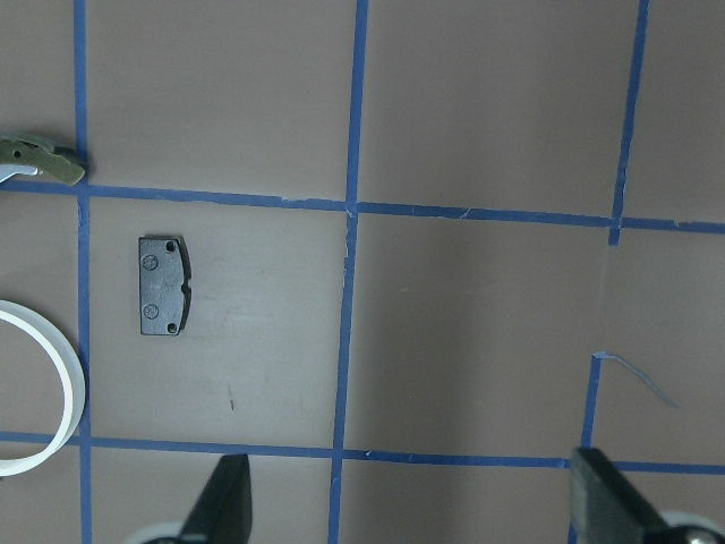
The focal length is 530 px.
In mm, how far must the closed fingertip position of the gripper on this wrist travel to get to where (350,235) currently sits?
331

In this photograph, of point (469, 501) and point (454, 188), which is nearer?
point (454, 188)

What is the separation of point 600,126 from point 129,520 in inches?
22.86

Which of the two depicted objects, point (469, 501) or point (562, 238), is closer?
point (562, 238)

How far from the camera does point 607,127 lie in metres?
0.468

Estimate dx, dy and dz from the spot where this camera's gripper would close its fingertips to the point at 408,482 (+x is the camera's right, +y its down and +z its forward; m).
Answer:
(0.029, 0.147, 0.355)

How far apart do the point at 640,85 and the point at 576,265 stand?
0.168 metres

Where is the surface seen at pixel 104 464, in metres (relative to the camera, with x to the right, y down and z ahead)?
(-0.251, 0.183, 0.505)

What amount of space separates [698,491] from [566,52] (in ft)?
1.463

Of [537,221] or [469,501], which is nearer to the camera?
[537,221]

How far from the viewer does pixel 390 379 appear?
499 mm

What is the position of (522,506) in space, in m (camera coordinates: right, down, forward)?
(0.156, 0.231, 0.522)

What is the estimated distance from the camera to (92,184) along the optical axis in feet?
1.525

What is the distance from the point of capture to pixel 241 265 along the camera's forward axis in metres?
0.479

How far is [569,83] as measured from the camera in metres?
0.462

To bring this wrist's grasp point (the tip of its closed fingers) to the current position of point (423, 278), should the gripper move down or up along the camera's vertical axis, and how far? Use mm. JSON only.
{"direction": "up", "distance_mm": 54}

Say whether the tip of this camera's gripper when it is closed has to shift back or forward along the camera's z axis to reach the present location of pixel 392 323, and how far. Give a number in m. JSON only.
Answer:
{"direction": "forward", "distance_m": 0.330}

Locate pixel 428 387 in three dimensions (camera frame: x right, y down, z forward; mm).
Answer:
(60, 108, 501)

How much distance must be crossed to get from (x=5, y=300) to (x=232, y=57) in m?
0.302

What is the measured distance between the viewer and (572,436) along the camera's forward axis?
512 millimetres

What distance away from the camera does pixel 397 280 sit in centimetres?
48.4

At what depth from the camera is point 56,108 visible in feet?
1.490

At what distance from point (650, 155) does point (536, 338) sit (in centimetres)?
19.4

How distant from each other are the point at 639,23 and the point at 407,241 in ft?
0.907

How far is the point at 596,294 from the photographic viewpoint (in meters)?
0.491
